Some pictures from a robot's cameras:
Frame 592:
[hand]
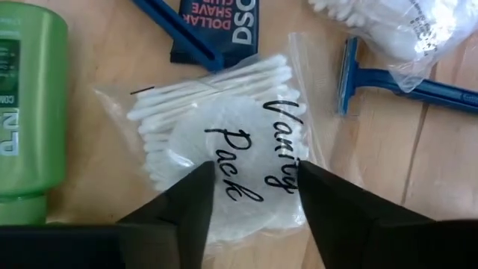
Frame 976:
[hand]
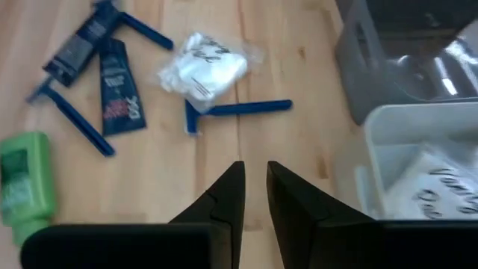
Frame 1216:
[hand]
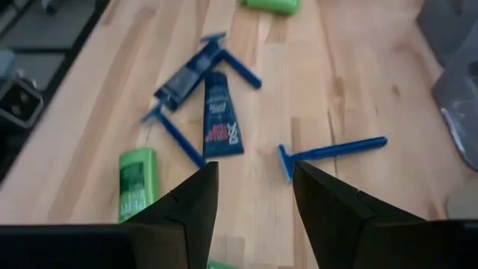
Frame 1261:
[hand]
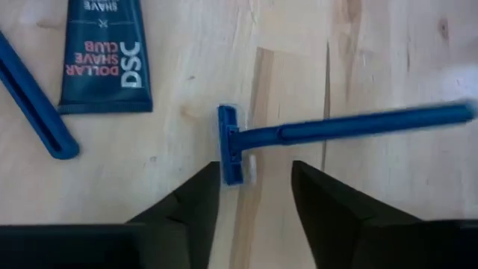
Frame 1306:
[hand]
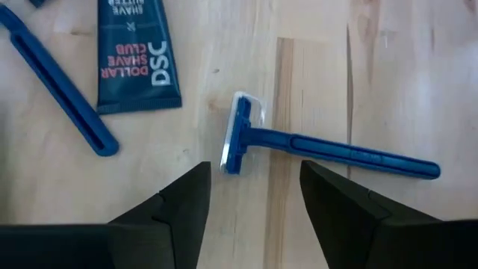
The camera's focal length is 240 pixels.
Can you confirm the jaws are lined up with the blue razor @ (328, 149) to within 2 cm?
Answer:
no
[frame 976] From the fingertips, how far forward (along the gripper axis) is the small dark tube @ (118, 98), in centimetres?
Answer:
~15.5 cm
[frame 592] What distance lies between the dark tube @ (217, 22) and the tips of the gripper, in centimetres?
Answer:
~7.9 cm
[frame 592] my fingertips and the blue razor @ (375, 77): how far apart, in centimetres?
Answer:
~7.3 cm
